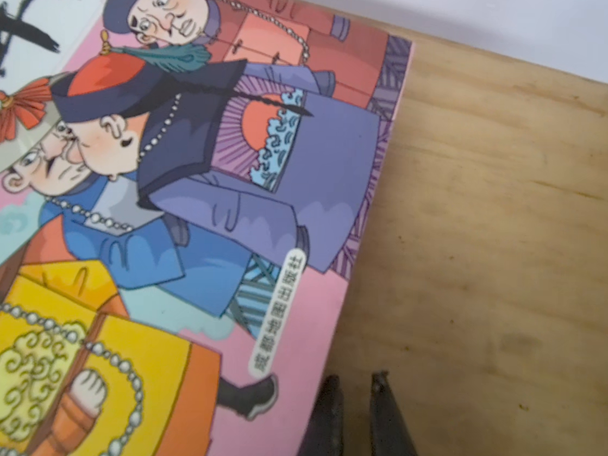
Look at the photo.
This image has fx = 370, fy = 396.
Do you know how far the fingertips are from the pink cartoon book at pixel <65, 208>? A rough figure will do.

I'd put it at 3 in.

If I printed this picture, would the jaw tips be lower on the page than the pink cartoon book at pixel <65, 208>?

Yes.

